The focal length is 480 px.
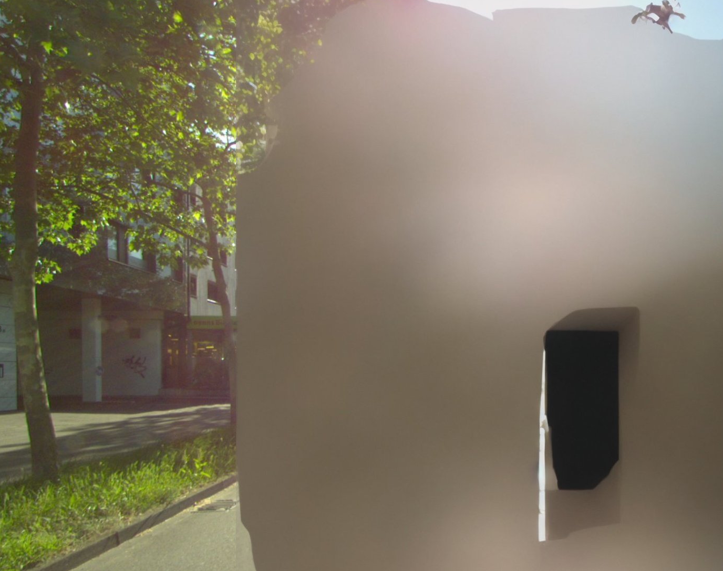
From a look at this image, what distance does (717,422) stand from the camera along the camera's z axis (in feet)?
26.0

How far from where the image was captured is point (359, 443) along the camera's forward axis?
10.9 metres

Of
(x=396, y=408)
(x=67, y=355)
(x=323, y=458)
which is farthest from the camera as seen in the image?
(x=67, y=355)

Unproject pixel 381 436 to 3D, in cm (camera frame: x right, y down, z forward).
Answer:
(53, 369, 1161)

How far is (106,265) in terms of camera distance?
70.5 ft

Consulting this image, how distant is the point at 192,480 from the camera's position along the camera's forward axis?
6845 mm

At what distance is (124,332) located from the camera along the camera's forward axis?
2667cm

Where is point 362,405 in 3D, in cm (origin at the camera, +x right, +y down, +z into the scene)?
(18, 531, 2151)

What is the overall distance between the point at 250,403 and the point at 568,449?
55.2 ft

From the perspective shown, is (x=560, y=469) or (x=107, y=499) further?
(x=560, y=469)

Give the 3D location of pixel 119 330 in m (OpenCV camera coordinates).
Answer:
(-11.10, 2.43, 26.74)

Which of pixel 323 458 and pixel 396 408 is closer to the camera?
pixel 323 458

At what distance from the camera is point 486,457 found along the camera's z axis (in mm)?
8077

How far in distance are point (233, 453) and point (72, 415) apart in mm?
11469

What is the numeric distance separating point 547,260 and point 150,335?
20.0 meters

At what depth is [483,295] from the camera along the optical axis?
185 ft

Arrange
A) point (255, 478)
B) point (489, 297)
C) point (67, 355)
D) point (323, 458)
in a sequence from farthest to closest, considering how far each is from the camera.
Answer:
point (489, 297) → point (67, 355) → point (323, 458) → point (255, 478)

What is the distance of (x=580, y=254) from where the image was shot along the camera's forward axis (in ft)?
62.2

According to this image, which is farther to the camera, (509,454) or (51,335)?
(51,335)

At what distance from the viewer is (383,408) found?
1995cm

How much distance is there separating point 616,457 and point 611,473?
120cm

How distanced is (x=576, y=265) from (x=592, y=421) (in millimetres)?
7950

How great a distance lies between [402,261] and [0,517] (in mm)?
21902
